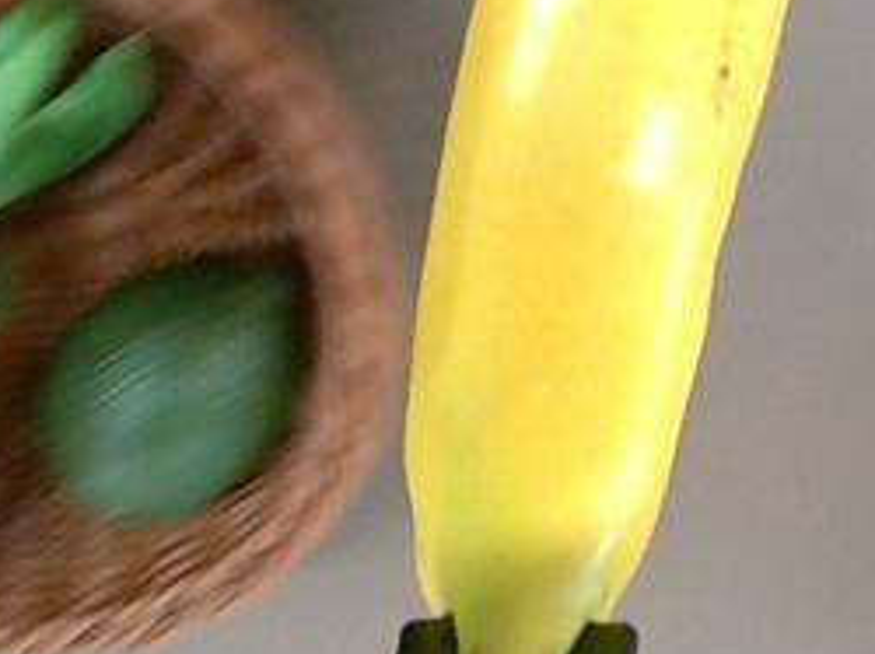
Operator: For a two-finger grasp, how wide is the green lime at pixel column 166, row 396?
A. 4.2 cm
B. 7.1 cm
Robot: B.
Operator: What is the direct line distance between the green lime at pixel column 166, row 396 and the basket at pixel column 243, row 162?
A. 7.4 cm
B. 2.7 cm
C. 4.4 cm
Robot: A.
